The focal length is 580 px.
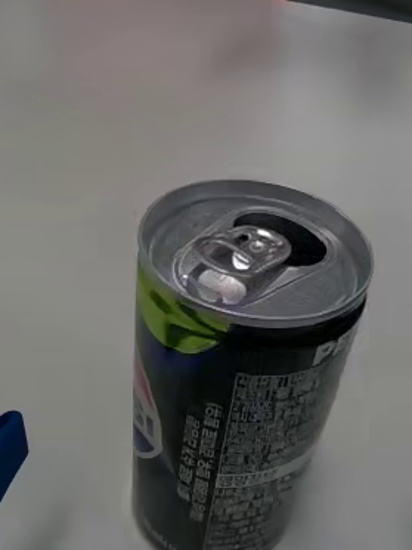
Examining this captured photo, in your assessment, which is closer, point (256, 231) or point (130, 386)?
point (256, 231)

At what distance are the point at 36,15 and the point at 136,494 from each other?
1.712ft

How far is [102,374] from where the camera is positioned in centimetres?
22.8

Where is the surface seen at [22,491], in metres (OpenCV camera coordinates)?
(-0.057, 0.068, 0.188)

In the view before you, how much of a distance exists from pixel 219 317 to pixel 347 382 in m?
0.142

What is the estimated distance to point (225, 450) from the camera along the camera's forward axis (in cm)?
13.4

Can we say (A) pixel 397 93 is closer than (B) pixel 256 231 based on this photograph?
No

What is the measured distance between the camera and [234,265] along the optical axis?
124 millimetres

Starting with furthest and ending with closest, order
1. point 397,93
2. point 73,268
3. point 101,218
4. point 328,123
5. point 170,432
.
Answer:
point 397,93
point 328,123
point 101,218
point 73,268
point 170,432

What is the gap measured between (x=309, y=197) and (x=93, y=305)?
0.139 meters

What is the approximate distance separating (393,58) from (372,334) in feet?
1.421

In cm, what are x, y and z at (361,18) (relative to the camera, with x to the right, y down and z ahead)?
(19.3, -31.9, 70.1)

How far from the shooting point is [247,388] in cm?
12.1

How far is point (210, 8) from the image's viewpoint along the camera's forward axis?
0.658 metres

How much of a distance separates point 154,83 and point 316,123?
0.134m

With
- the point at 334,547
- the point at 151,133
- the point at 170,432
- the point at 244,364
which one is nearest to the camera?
the point at 244,364

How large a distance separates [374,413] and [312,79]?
36.8cm

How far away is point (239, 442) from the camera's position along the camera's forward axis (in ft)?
0.435

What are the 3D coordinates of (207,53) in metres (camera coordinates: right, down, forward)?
(0.002, -0.205, 0.533)

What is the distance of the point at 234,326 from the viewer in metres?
0.112

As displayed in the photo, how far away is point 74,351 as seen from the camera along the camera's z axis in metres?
0.236

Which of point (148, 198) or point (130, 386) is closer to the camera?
point (130, 386)

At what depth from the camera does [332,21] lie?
26.47 inches
